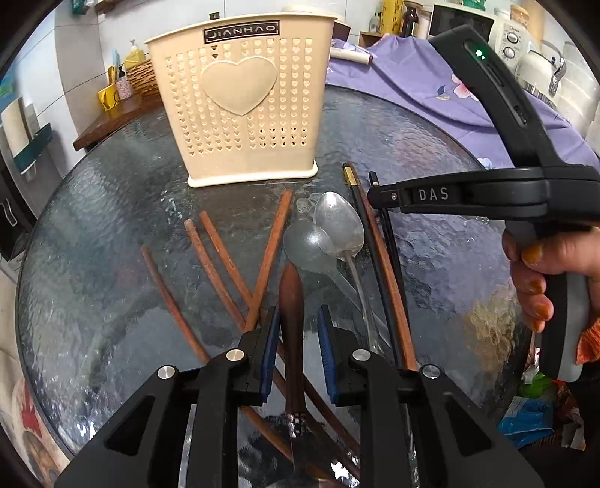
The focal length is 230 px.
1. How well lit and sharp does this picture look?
Well lit and fairly sharp, with wide-angle distortion
2. What's the camera's distance to the point at (260, 381)?
approximately 7 centimeters
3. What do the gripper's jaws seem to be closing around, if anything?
A utensil's brown handle, between the jaws
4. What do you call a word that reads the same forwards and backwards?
A word that reads the same in both directions is called a palindrome.
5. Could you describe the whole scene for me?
A round, textured glass table holds a cream basket with a heart on its front, along with chopsticks, spoons and other utensils. A black gripper reaches in from the bottom, and a hand on the right holds a black device marked DAS. Behind the table are a purple cloth, a white appliance and assorted kitchen items.
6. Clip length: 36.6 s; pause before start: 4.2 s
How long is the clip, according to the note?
The clip is 36.6 s long.
7. Depth of the point at (377, 257) from the viewer?
approximately 16 centimeters
